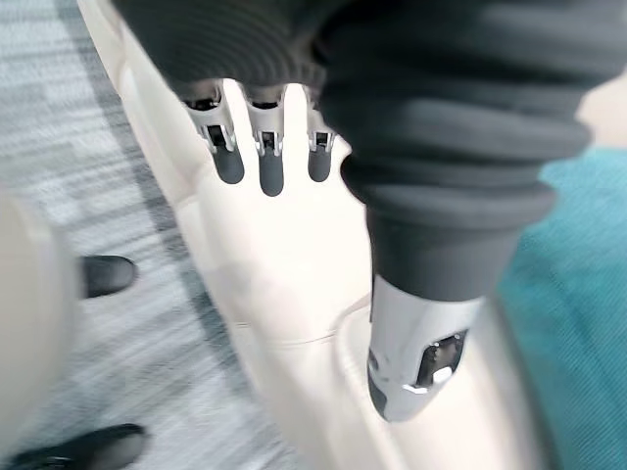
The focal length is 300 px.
pixel [122, 381] minus pixel [376, 407] depth (cm):
43.0
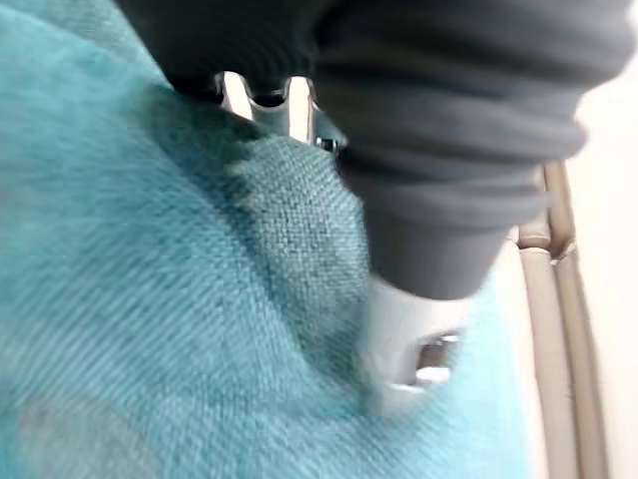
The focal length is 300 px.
pixel [186, 177] minus pixel [490, 210] depth (cm):
4.4
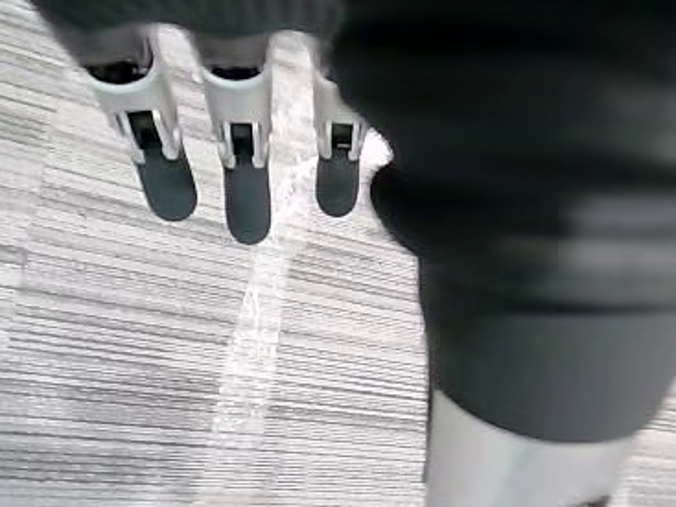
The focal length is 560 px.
pixel [384, 395] minus pixel [455, 485] depth (cm):
53.6
